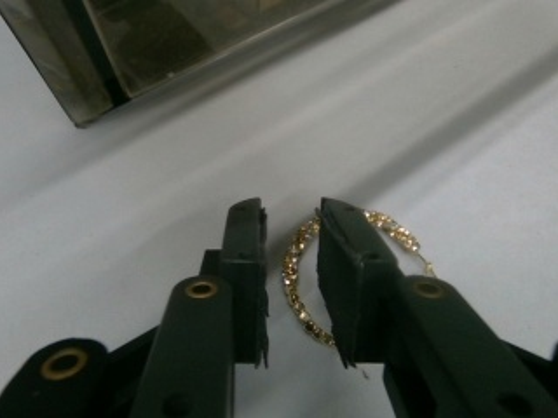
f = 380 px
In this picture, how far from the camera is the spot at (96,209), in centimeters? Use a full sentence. Along the camera's viewing axis, the spot at (96,209) is 12.3cm out.
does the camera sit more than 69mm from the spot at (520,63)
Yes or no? Yes
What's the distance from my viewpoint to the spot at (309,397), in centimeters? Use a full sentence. Seen from the camera, the spot at (309,397) lies at a depth of 10.3cm.
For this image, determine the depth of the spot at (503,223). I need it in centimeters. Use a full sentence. Looking through the camera, the spot at (503,223) is about 13.0cm away.
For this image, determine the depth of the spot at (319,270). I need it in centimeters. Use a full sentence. Measured from the camera, the spot at (319,270) is 11.6cm away.
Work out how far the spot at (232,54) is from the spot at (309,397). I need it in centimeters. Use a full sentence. Measured point to point, the spot at (232,54) and the spot at (309,397) are 13.1cm apart.
